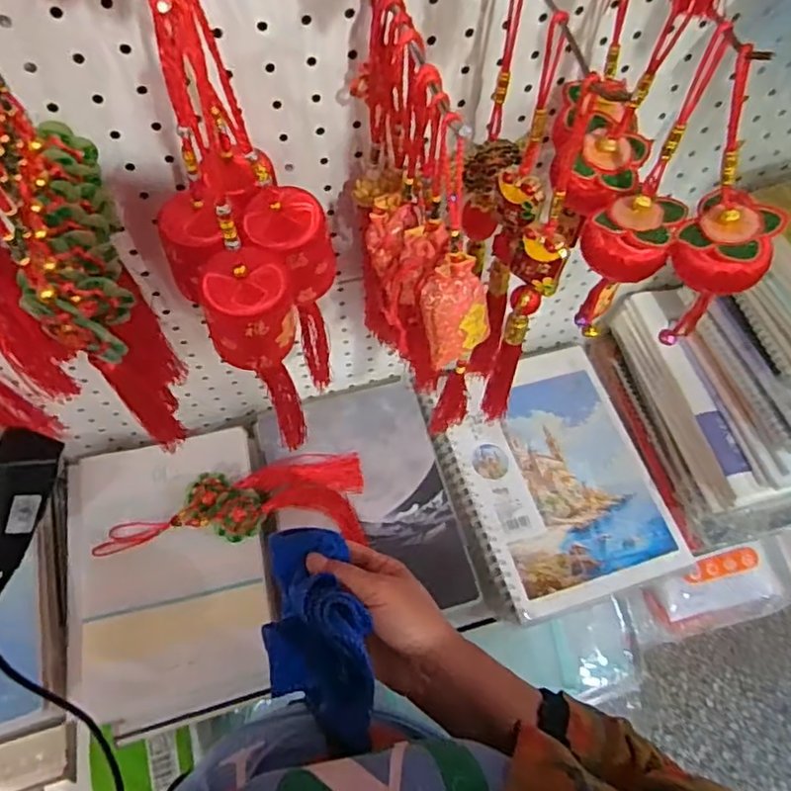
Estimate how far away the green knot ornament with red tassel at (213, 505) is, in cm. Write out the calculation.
Edge pixels: (91, 550), (366, 536)
Actual size ≈ 28.9 cm
Size in pixels = √((366 - 91)² + (550 - 536)²) = 275 px
Focal length ≈ 630 px
Distance = focal length · actual size / size in pixels = 630 · 28.9 / 275 = 66.2 cm
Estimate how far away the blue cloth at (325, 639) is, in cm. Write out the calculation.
Edge pixels: (330, 530), (341, 750)
Actual size ≈ 15.4 cm
Size in pixels = √((341 - 330)² + (750 - 530)²) = 220 px
Distance = focal length · actual size / size in pixels = 630 · 15.4 / 220 = 44.1 cm
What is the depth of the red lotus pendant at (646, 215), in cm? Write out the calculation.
Edge pixels: (727, 24), (588, 336)
Actual size ≈ 21.0 cm
Size in pixels = √((727 - 588)² + (336 - 24)²) = 342 px
Distance = focal length · actual size / size in pixels = 630 · 21.0 / 342 = 38.7 cm
